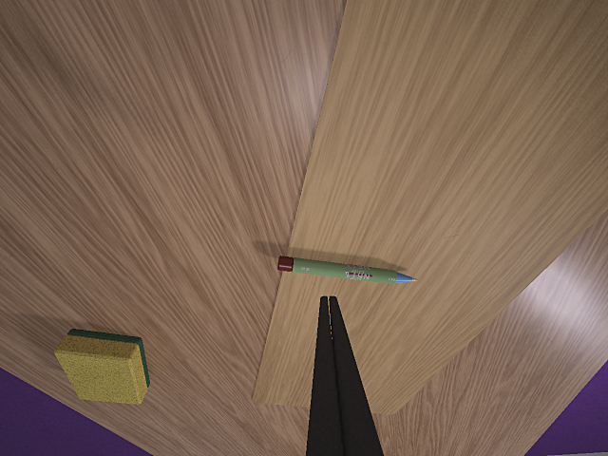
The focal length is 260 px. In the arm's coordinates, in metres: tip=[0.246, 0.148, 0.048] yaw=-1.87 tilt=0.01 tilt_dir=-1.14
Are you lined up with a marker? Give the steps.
Marker: pixel (341, 270)
Going straight down, the gripper lands at: (321, 232)
Error right in the image: about 0.014 m
Error up in the image: about -0.029 m
Image right, in the arm's axes = (cos(yaw), sin(yaw)) = (cos(-1.87), sin(-1.87)) = (-0.295, -0.956)
Image up, in the arm's axes = (-sin(yaw), cos(yaw)) = (0.956, -0.295)
Move = error right * image right + error up * image up = 0.014 * (-0.295, -0.956) + (-0.029) * (0.956, -0.295) = (-0.032, -0.005) m
Target = tip + move = (0.246, 0.148) + (-0.032, -0.005) = (0.214, 0.143) m
Length of the move = sqrt((-0.032)^2 + (-0.005)^2) = 0.032 m
Lined up (within 0.02 m)? 0.032 >= 0.02, so no
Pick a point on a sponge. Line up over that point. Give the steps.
Sponge: pixel (104, 366)
Going straight down, the gripper lands at: (321, 232)
Error right in the image: about -0.211 m
Error up in the image: about -0.138 m
Image right, in the arm's axes = (cos(yaw), sin(yaw)) = (cos(-1.87), sin(-1.87)) = (-0.295, -0.956)
Image up, in the arm's axes = (-sin(yaw), cos(yaw)) = (0.956, -0.295)
Move = error right * image right + error up * image up = -0.211 * (-0.295, -0.956) + (-0.138) * (0.956, -0.295) = (-0.070, 0.242) m
Target = tip + move = (0.246, 0.148) + (-0.070, 0.242) = (0.176, 0.390) m
Length of the move = sqrt((-0.070)^2 + 0.242^2) = 0.252 m
Lined up to begin with (within 0.02 m)? 0.252 >= 0.02, so no
